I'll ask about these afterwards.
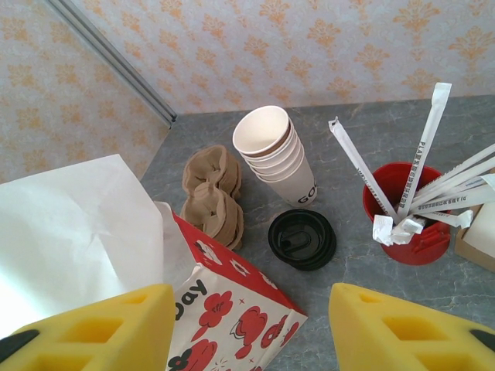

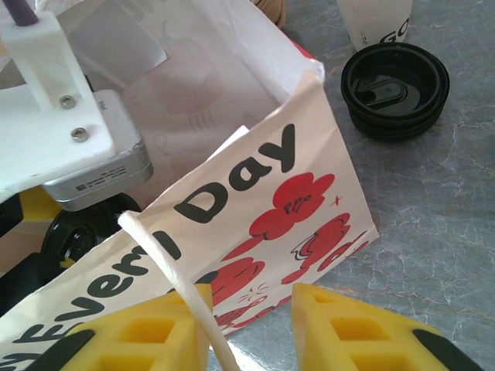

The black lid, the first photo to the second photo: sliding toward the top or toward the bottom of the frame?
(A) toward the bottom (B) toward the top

B

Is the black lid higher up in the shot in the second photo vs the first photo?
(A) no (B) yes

B

